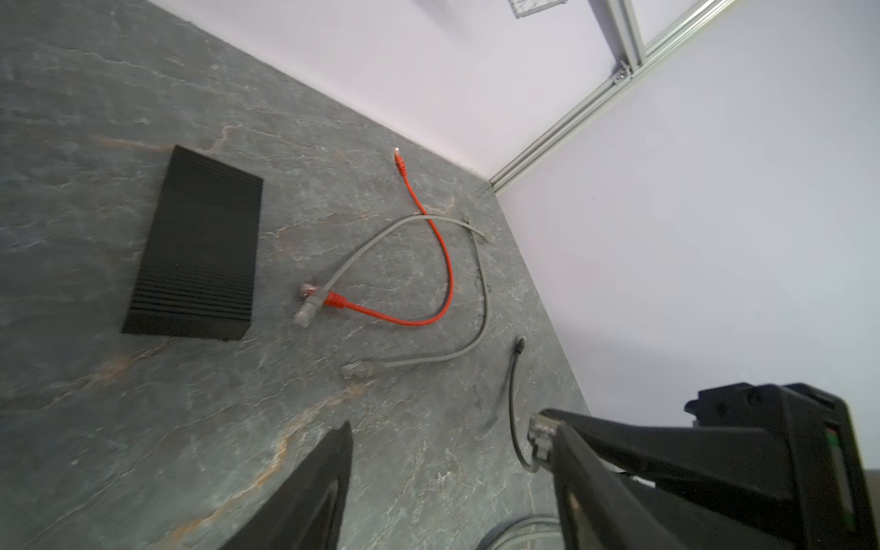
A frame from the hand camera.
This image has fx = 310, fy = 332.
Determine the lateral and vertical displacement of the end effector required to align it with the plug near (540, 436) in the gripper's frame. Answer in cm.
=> Right 3.9 cm, down 2.3 cm.
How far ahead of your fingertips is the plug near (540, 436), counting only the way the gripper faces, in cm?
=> 2.1 cm.
